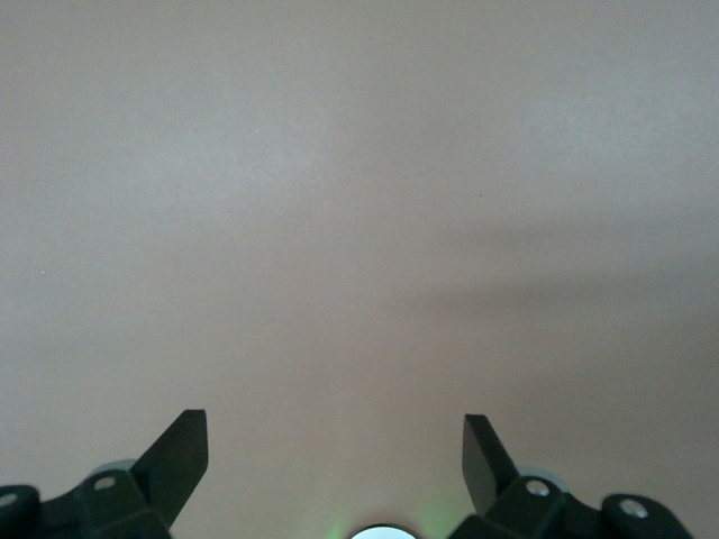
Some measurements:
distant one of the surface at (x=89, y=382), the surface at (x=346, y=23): The surface at (x=89, y=382)
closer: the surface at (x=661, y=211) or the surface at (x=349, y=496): The surface at (x=661, y=211)
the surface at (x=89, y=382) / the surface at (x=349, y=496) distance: 44.8 cm
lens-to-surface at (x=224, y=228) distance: 62.3 cm
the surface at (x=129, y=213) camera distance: 62.3 cm
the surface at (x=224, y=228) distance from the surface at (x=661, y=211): 61.6 cm
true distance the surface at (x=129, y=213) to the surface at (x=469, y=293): 50.3 cm
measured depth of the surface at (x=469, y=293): 63.1 cm
